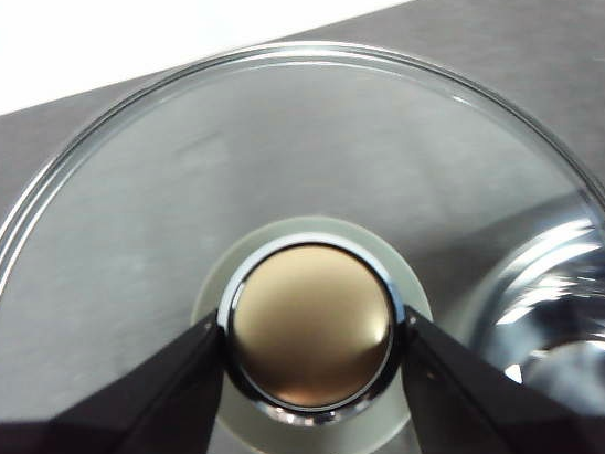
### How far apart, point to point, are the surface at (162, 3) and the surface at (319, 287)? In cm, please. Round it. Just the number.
44

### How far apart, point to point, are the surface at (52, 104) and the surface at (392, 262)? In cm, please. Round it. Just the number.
52

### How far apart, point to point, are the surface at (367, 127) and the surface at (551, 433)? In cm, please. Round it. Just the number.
46

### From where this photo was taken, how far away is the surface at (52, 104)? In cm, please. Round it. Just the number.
54

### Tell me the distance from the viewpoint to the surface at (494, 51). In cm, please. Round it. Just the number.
52

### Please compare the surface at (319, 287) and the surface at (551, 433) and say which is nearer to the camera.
surface at (551, 433)

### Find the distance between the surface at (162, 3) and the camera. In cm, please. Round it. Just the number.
47

